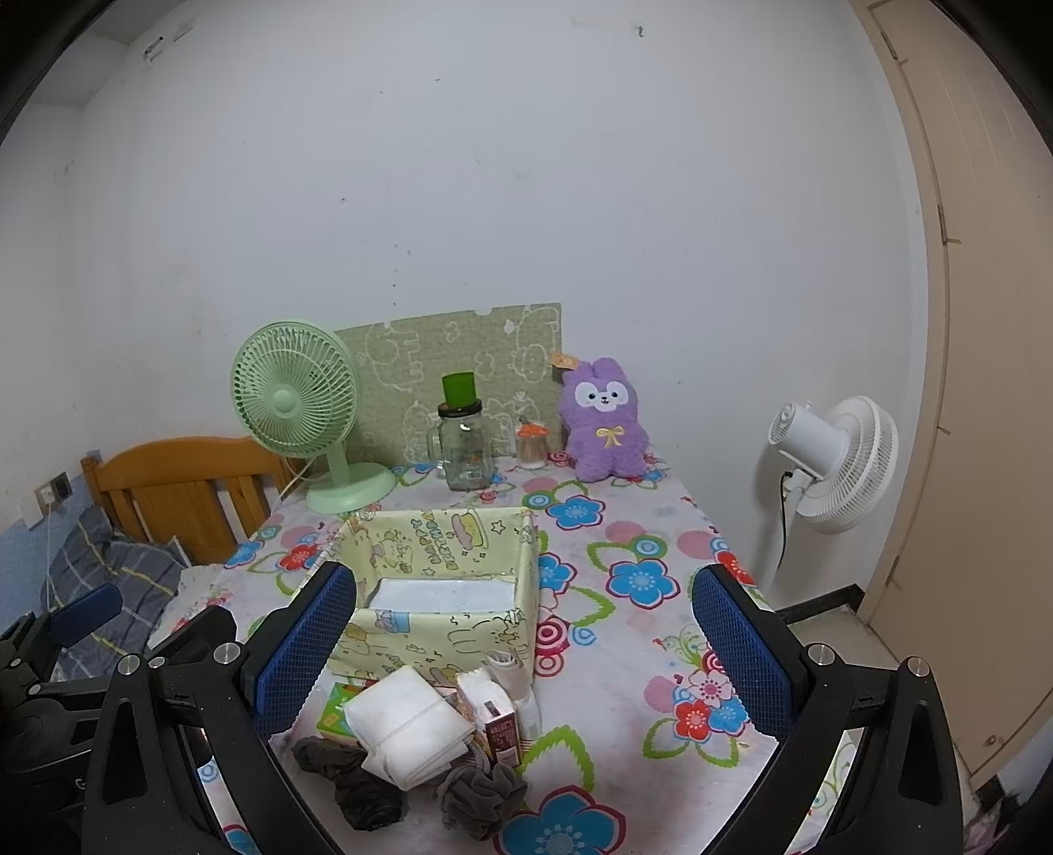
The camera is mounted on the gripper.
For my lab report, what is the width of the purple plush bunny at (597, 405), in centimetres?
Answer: 12.0 cm
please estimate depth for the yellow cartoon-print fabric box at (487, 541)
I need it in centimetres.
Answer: Somewhere near 40.7 cm.
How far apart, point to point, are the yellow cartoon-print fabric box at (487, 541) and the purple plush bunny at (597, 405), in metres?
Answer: That's roughly 0.338 m.
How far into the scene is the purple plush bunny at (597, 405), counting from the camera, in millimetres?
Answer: Roughly 655 mm.
